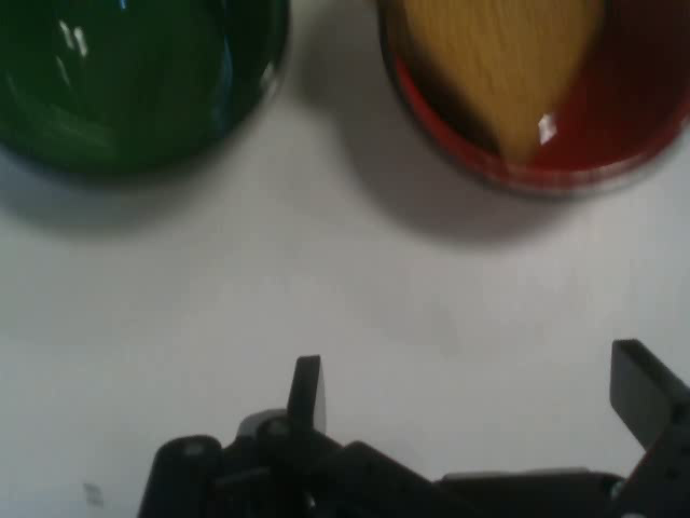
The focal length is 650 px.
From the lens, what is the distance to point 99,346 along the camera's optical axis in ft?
1.088

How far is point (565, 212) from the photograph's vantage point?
0.353 m

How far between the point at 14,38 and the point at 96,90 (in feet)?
0.152

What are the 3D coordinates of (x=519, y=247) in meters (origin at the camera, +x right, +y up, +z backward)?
(0.092, 0.006, -0.349)

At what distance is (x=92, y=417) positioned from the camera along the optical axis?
32.6cm

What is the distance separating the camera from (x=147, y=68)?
1.138 ft

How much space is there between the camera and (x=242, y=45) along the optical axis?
338mm

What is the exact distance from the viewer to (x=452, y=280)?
34.4 centimetres

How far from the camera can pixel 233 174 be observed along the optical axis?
0.349 m

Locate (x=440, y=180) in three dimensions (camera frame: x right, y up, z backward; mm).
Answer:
(51, 42, -353)

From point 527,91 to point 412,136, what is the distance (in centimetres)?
6.4

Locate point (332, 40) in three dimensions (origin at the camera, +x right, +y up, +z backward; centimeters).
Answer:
(-0.7, 12.1, -36.3)

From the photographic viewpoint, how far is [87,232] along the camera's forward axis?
341mm

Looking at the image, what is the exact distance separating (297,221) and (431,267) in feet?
0.248

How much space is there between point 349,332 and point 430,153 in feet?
0.352

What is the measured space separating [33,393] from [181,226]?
0.360 feet

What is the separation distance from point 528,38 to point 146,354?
9.79 inches

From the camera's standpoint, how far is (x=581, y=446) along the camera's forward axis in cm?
33.3
